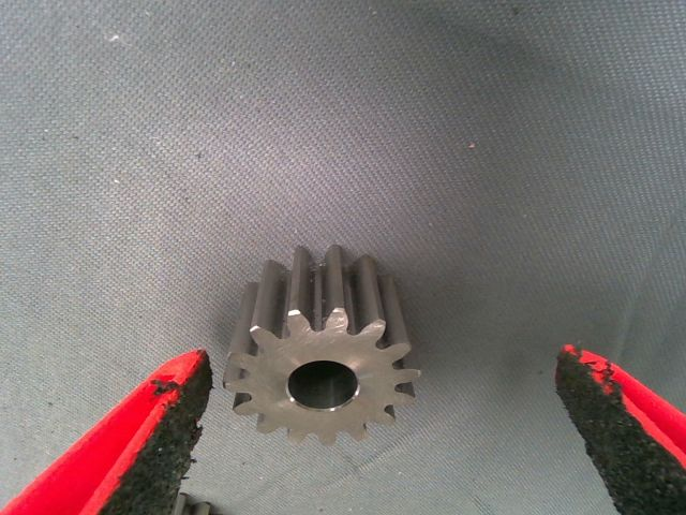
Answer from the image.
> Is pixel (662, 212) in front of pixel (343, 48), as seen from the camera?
No.
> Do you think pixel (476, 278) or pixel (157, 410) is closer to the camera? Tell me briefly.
Pixel (157, 410), by the look of it.
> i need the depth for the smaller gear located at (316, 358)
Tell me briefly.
Depth: 83 millimeters.
